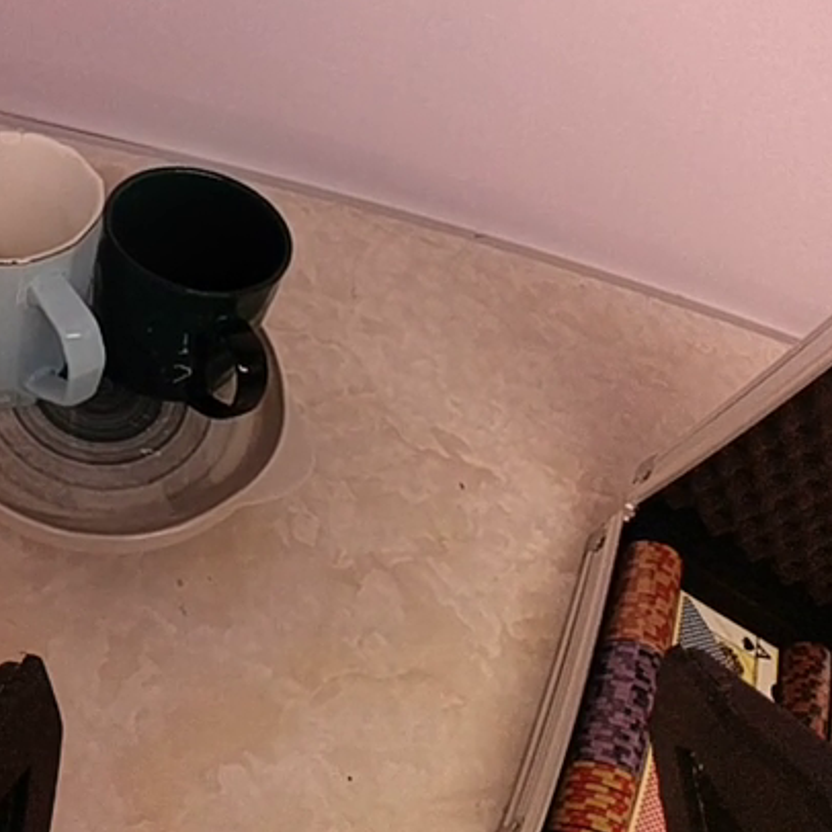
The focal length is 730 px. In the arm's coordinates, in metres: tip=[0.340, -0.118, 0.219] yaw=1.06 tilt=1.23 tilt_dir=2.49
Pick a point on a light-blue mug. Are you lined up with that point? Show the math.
Light-blue mug: at (1, 208)
Going straight down, the gripper lands at: (156, 819)
Error right in the image ≈ -0.114 m
Error up in the image ≈ 0.214 m
Image right, in the arm's axes = (cos(yaw), sin(yaw)) = (cos(1.06), sin(1.06)) = (0.489, 0.872)
Image up, in the arm's axes = (-sin(yaw), cos(yaw)) = (-0.872, 0.489)
Move = error right × image right + error up × image up = -0.114 × (0.489, 0.872) + 0.214 × (-0.872, 0.489) = (-0.242, 0.005) m
Goal = tip + move = (0.340, -0.118) + (-0.242, 0.005) = (0.098, -0.113) m
Length of the move = √((-0.242)² + 0.005²) = 0.242 m
Lined up (within 0.02 m)? 0.242 ≥ 0.02, so no
